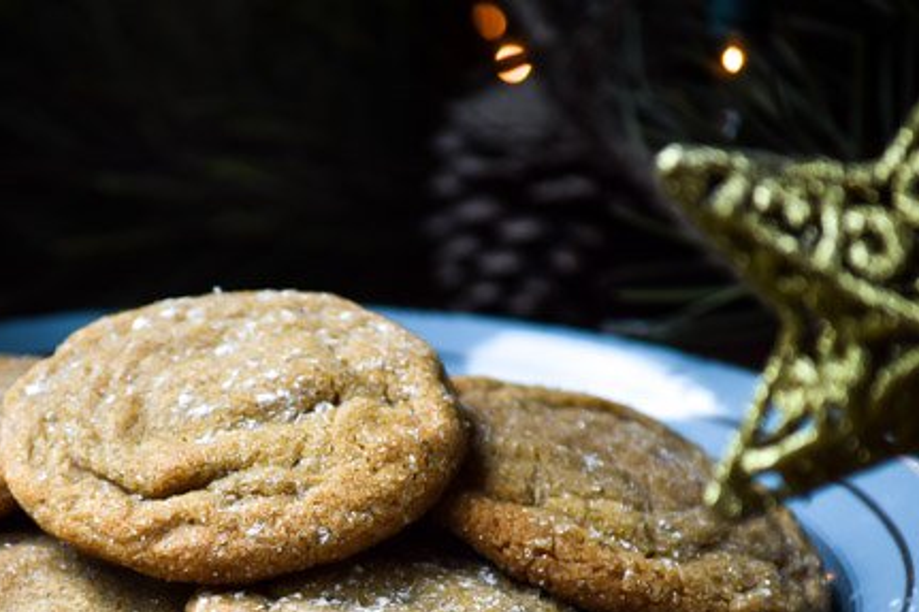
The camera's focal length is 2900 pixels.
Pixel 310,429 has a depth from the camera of 50.0 centimetres.
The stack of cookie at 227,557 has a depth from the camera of 47.8 centimetres.
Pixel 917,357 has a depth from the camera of 42.6 centimetres.
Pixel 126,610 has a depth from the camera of 49.8 centimetres.
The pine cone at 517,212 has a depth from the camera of 67.7 centimetres.
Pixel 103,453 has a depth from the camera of 50.1 centimetres.
